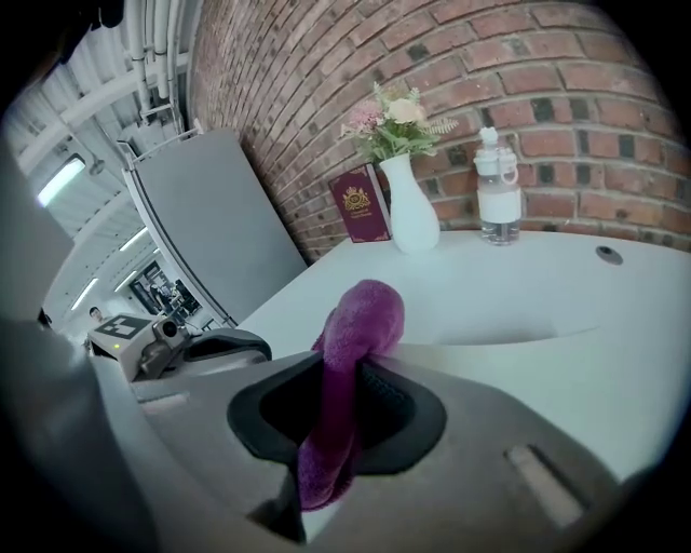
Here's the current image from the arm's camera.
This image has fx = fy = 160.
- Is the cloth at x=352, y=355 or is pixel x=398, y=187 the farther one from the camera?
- It's pixel x=398, y=187.
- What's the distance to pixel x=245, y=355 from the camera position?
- The camera is 11.7 centimeters from pixel x=245, y=355.
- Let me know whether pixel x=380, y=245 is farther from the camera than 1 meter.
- No.
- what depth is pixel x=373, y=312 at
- I'd estimate 10.5 centimeters.
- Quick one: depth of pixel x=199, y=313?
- The depth is 364.5 centimeters.
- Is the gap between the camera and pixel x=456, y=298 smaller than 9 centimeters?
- No.
